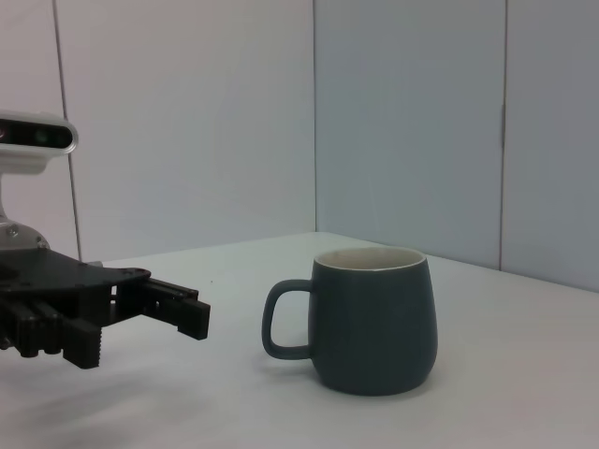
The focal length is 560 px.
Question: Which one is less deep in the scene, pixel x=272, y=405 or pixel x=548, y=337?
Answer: pixel x=272, y=405

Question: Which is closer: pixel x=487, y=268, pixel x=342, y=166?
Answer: pixel x=487, y=268

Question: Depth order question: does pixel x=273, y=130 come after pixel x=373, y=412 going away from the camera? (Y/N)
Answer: Y

